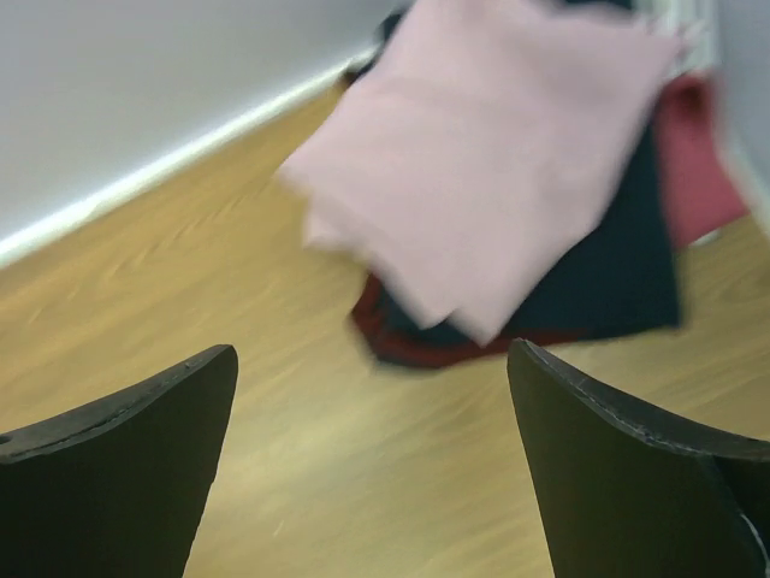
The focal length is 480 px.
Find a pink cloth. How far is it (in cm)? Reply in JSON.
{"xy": [487, 135], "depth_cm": 30.5}
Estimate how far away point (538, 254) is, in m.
0.293
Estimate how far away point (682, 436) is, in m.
0.074
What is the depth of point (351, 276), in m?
0.388
